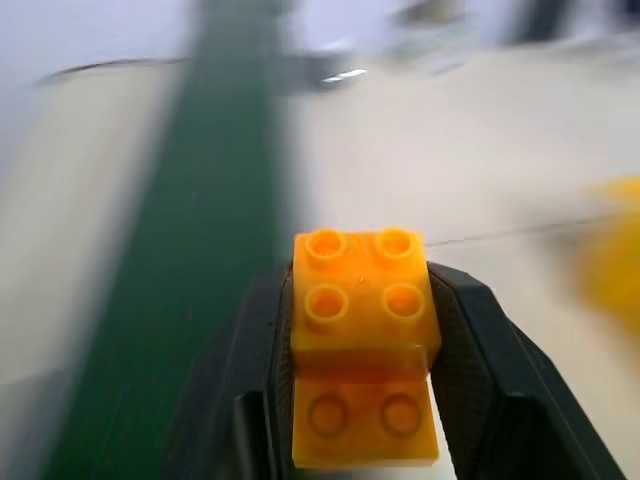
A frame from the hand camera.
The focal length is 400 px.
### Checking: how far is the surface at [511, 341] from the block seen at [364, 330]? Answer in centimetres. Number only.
2.7

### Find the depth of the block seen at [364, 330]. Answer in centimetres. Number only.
7.9

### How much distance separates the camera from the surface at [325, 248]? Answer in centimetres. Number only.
9.4

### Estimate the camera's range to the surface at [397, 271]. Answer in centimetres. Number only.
8.8

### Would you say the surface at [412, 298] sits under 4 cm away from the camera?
no

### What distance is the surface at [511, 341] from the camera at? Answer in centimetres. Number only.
6.4

